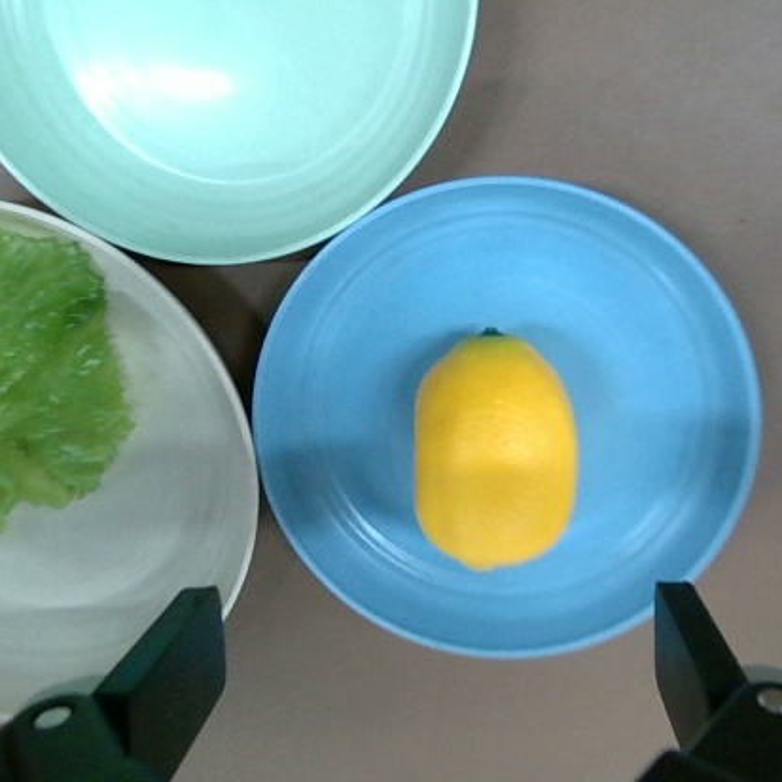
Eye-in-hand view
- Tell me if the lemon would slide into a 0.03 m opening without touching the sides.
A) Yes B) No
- B)
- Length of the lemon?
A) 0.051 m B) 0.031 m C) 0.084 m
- C)
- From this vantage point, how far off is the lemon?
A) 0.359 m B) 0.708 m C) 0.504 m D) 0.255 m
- D)
